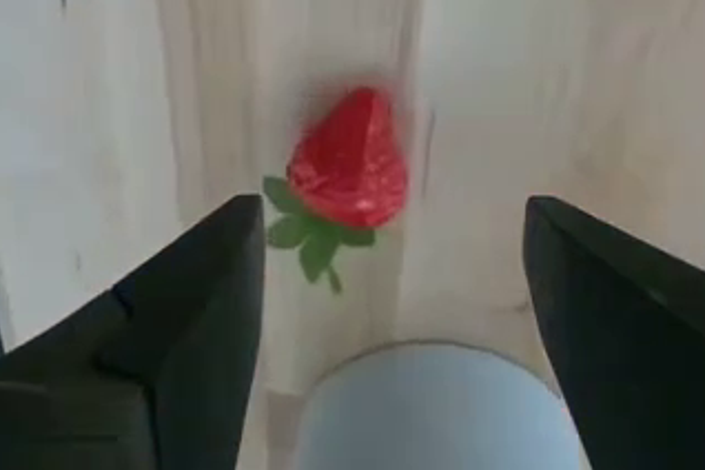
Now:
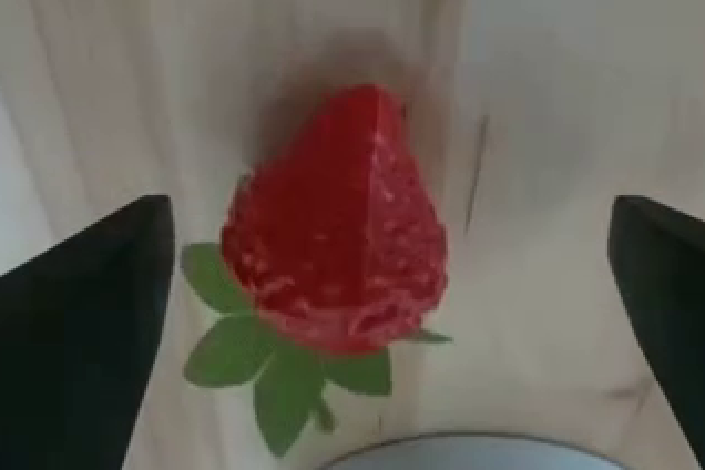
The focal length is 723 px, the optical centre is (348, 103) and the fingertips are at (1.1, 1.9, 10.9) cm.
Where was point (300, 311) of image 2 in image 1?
[327, 195]
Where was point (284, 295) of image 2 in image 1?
[320, 188]
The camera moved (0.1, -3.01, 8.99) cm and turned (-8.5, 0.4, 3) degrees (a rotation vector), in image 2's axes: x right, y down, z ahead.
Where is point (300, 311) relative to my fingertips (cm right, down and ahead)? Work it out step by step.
In image 1: (327, 195)
Lens distortion: small
Without the rotation = (327, 195) rotated by (8.5, -0.4, -3) degrees = (324, 88)
Shift in y = 88 - 311 = -223 px
Pixels from centre = 88 - 103 = -15 px
Depth = (focal length × move down - pixels from centre × move ahead) / shift = (723 × (-3.01) - (-15) × 8.99) / (-223) = (-2176.23 - (-134.85)) / (-223) = -2041.38 / (-223) = 9.2 cm
Right of the camera = (x - centre x) × depth / focal length = (300 - 348) × 9.2 / 723 = -0.6 cm
Down from the camera = (y - centre y) × depth / focal length = (311 - 103) × 9.2 / 723 = 2.6 cm
From the fingertips = (right, down, depth) - fingertips = (-0.6, 2.6, 9.2) - (1.1, 1.9, 10.9) = (-1.7, 0.7, -1.7) cm
Is that point where the fingertips would close? yes
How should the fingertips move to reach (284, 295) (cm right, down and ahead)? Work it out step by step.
In image 1: (320, 188)
Lens distortion: small
Without the rotation = (320, 188) rotated by (8.5, -0.4, -3) degrees = (317, 82)
Shift in y = 82 - 295 = -213 px
Pixels from centre = 82 - 103 = -21 px
Depth = (focal length × move down - pixels from centre × move ahead) / shift = (723 × (-3.01) - (-21) × 8.99) / (-213) = (-2176.23 - (-188.79)) / (-213) = -1987.44 / (-213) = 9.3 cm
Right of the camera = (x - centre x) × depth / focal length = (284 - 348) × 9.3 / 723 = -0.8 cm
Down from the camera = (y - centre y) × depth / focal length = (295 - 103) × 9.3 / 723 = 2.5 cm
From the fingertips = (right, down, depth) - fingertips = (-0.8, 2.5, 9.3) - (1.1, 1.9, 10.9) = (-1.9, 0.6, -1.6) cm
Is that point where the fingertips would close? yes
